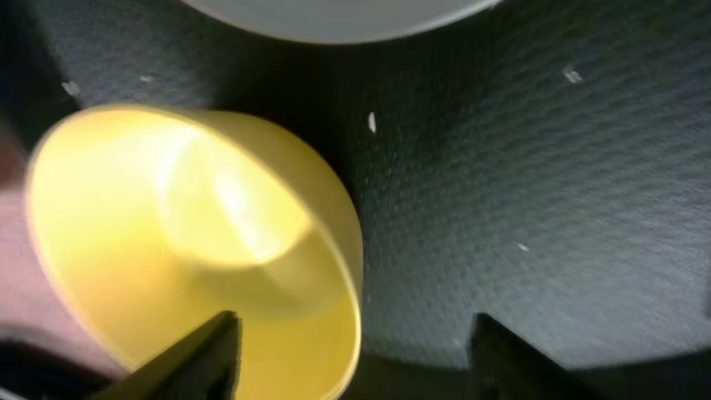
To reach the yellow bowl seen at [189, 222], the hand has to go left.
Looking through the camera, the yellow bowl seen at [189, 222] is about 0.16 m away.
